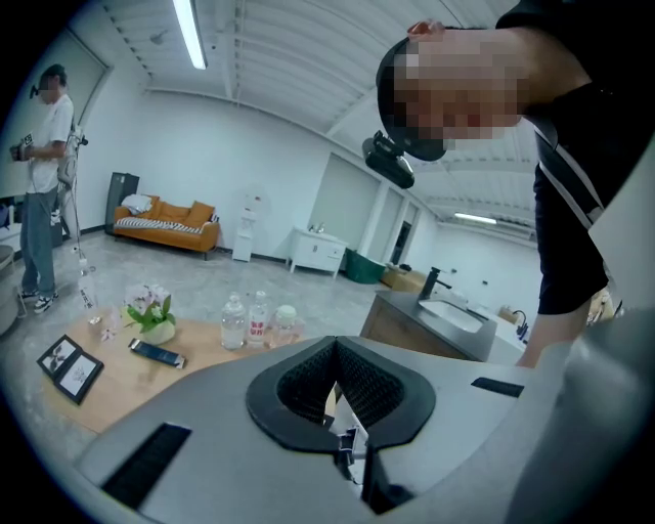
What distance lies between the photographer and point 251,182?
2473mm

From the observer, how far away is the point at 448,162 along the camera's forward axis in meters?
2.221

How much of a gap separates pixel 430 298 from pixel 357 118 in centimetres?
292.7

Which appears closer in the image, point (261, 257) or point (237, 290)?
point (237, 290)

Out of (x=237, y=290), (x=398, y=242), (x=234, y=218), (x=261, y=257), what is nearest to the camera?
(x=237, y=290)

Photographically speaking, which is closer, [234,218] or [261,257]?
[234,218]

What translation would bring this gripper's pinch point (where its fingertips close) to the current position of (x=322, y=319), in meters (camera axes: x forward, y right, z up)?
(1.546, -0.100, -0.611)

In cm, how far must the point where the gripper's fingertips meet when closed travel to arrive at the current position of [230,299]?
47.1

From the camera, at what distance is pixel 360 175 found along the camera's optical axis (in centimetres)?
348.7

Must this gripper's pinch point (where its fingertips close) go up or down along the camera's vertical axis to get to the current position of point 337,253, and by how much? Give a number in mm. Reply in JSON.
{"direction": "up", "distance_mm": 202}

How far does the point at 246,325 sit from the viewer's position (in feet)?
1.532

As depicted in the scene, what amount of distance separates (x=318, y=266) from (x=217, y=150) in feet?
9.528

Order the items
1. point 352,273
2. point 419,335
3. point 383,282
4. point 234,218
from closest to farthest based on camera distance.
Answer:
point 419,335
point 234,218
point 352,273
point 383,282

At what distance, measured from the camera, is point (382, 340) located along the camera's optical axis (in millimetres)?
598

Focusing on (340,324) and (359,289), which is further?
(359,289)

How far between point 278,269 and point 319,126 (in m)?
2.900

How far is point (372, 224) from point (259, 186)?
2820 mm

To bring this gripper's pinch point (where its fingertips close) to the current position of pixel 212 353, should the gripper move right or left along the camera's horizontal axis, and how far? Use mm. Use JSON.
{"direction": "left", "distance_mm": 410}

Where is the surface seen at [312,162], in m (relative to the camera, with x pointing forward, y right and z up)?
(2.840, -0.379, 2.023)

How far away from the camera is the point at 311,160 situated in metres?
2.818

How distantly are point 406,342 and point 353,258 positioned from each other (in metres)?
2.966

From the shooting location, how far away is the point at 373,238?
4.257 m

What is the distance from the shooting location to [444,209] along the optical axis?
412.9 centimetres

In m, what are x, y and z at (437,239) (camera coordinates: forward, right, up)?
(5.026, 3.934, 0.762)

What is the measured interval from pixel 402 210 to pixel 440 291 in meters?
3.003

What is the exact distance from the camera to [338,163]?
3137 mm

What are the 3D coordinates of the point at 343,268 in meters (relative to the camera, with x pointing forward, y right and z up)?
(3.799, 0.304, -0.202)
